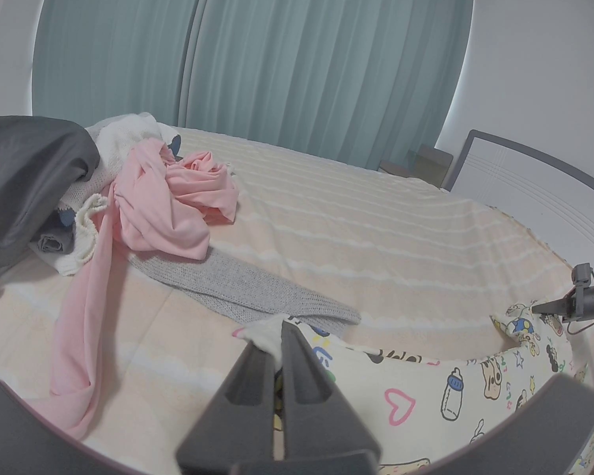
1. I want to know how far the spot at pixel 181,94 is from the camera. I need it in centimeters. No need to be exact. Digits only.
90
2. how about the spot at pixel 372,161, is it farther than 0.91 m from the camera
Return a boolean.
true
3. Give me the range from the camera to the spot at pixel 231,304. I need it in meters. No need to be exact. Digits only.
0.17
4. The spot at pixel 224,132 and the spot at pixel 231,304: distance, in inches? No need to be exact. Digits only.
47
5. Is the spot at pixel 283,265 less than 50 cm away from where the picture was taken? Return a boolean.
true
